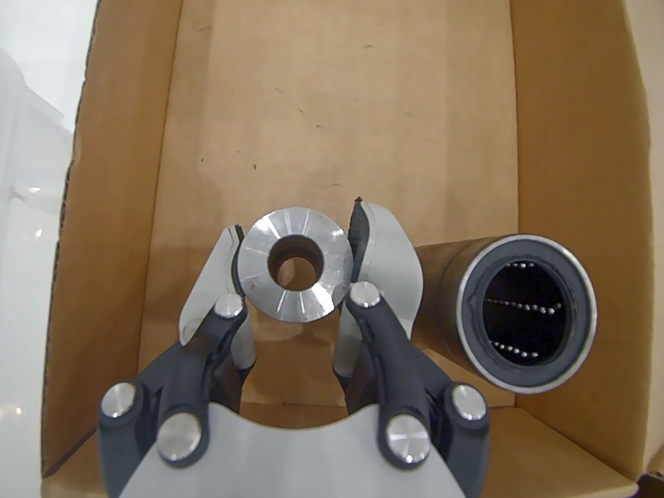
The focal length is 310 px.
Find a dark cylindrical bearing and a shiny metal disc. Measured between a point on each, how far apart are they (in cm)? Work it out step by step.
Dark cylindrical bearing: at (540, 308), depth ≈ 10.4 cm
Shiny metal disc: at (280, 236), depth ≈ 11.0 cm
Difference across the image ≈ 9.7 cm
Depth difference = 11.0 - 10.4 = 0.6 cm
Straight-line distance = sqrt(difference across the image^2 + depth difference^2) = sqrt(9.7^2 + 0.6^2) = 9.7 cm
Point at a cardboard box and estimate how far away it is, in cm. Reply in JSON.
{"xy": [472, 79], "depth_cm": 17.6}
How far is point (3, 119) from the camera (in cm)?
16.1
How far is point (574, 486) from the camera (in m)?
0.099
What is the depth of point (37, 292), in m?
0.154
